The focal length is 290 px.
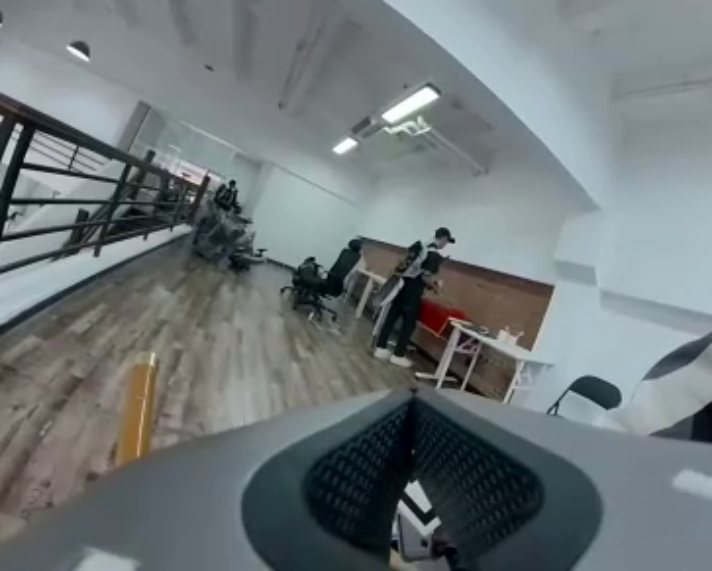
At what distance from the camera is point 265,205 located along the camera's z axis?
5716mm

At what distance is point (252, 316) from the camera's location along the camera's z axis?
10.060 feet

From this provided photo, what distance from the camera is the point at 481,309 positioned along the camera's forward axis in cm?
324.9

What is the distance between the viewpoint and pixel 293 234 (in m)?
5.942

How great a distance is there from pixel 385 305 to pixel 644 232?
106.70 inches

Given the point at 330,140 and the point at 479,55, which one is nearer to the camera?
the point at 479,55

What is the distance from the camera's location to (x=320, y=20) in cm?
277.3

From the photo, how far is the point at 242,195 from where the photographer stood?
6010mm

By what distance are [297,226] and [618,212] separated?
5.348m

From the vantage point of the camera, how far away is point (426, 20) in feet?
3.617

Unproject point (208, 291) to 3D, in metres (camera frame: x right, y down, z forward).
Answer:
(-1.616, 0.088, 3.186)

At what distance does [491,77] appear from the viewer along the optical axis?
1292 millimetres

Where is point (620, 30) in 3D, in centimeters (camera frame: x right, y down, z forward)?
(192.1, -188.8, 115.6)

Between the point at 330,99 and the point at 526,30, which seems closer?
the point at 526,30

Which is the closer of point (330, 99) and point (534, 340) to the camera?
point (534, 340)

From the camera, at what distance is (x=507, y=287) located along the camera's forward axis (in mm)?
3001

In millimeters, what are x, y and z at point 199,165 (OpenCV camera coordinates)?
(-3370, -2404, 5693)

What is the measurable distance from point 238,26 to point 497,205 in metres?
4.681

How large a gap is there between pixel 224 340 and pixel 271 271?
142.48 inches

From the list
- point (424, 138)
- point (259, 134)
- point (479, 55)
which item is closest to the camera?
point (479, 55)

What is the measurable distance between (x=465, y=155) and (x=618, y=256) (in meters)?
2.358

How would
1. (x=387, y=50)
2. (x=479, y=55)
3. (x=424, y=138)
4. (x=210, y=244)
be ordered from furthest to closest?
(x=210, y=244) > (x=424, y=138) > (x=387, y=50) > (x=479, y=55)

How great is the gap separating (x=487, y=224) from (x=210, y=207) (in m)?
4.221
